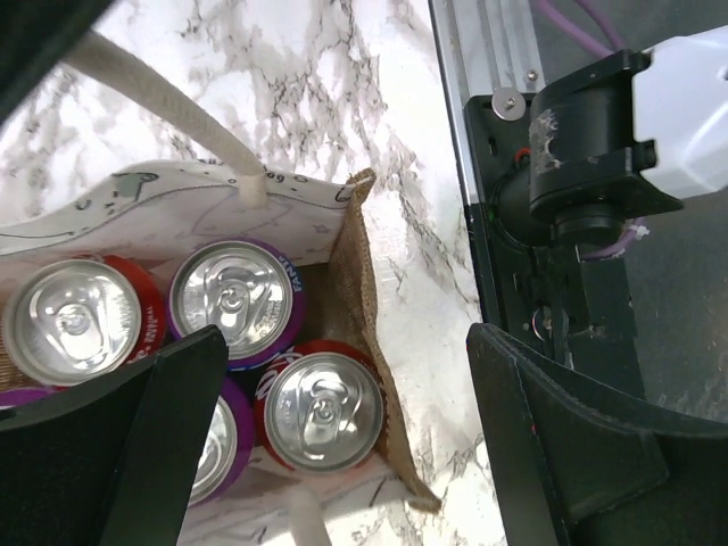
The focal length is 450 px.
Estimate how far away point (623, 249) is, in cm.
36.7
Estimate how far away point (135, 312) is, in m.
0.195
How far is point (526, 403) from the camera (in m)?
0.097
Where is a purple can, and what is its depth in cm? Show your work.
Pixel: (236, 284)
Opposite edges: (181, 266), (295, 334)
Size in the image = sqrt((295 - 181)**2 + (334 - 266)**2) = 133 px
Real size ~ 6.0 cm
Distance from the camera = focal length * real size / size in the image = 450 * 6.0 / 133 = 20.3 cm
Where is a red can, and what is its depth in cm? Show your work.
Pixel: (320, 406)
Opposite edges: (318, 340), (318, 472)
Size in the image = 472 - 340 = 132 px
Real size ~ 5.8 cm
Distance from the camera = focal length * real size / size in the image = 450 * 5.8 / 132 = 19.8 cm
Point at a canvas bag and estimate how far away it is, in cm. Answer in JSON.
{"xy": [152, 211], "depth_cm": 18.9}
